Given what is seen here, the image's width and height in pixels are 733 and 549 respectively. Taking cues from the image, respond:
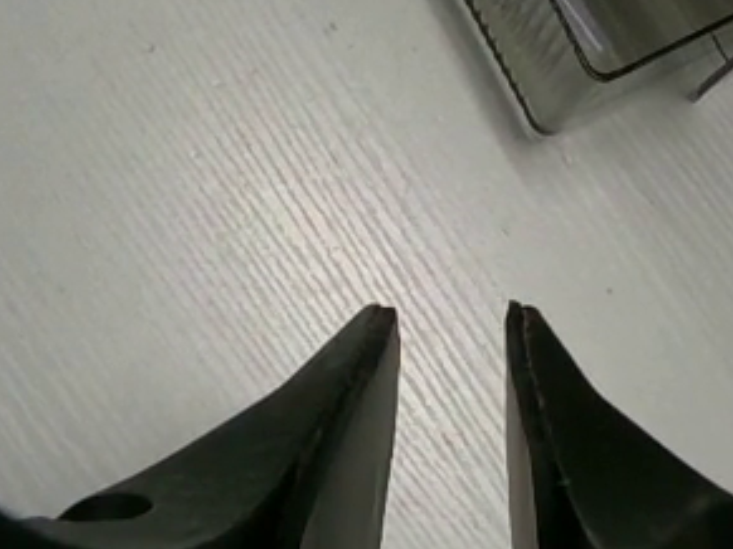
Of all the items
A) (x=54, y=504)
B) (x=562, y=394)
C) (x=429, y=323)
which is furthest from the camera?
(x=429, y=323)

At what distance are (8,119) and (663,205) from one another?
0.642ft

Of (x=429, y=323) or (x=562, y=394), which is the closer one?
(x=562, y=394)

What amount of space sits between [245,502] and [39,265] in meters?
0.214

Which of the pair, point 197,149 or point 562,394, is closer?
point 562,394

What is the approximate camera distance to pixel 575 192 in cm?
30.3

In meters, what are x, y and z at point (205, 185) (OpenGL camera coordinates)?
(-0.045, 0.026, -0.289)

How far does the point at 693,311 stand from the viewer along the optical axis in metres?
0.300

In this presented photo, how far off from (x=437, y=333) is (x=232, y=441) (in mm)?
195

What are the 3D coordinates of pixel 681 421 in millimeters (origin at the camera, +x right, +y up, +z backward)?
(96, -45, -293)

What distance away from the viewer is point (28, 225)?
281mm

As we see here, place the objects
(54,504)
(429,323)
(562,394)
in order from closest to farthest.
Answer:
(562,394) → (54,504) → (429,323)

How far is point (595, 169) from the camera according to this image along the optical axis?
30.5 cm

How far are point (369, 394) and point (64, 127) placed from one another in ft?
0.617

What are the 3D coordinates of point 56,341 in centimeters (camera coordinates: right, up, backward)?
(-8.1, -1.7, -27.5)

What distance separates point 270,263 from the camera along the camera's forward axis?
0.287 metres

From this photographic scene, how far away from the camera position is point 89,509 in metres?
0.081

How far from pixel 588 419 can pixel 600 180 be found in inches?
8.53

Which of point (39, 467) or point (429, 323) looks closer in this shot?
point (39, 467)

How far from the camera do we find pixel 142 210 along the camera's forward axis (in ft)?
0.935

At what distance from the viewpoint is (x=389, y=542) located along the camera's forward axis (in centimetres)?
27.6

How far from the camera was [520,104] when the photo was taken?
30.3 cm

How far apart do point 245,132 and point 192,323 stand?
58 millimetres
